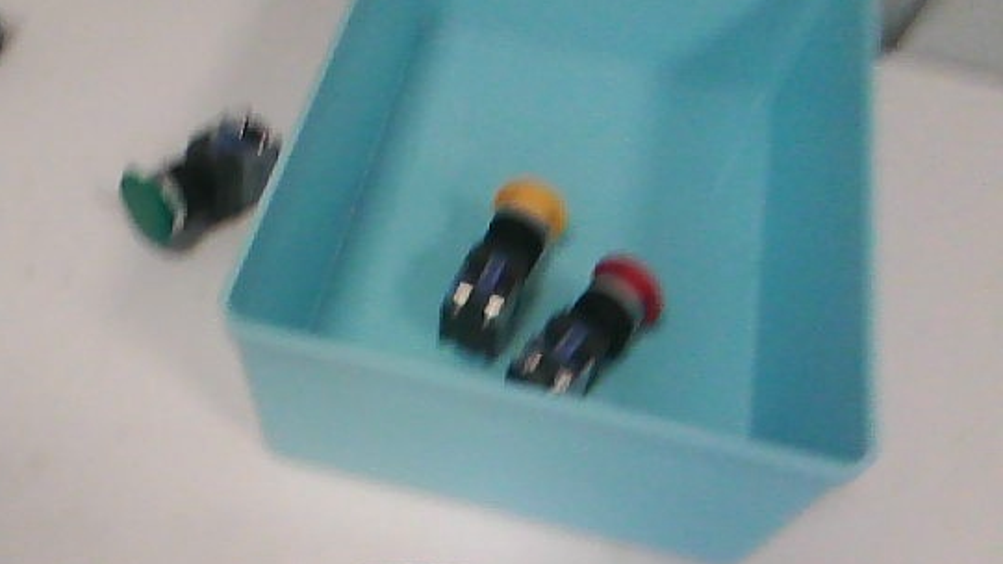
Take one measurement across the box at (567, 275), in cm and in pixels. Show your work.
Physical size ~ 24.3 cm
Edges: (238, 272), (868, 278)
Size in pixels = sqrt((868 - 238)**2 + (278 - 272)**2) = 630 px
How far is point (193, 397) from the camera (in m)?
0.430
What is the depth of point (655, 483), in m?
0.350
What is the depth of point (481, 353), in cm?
44.3
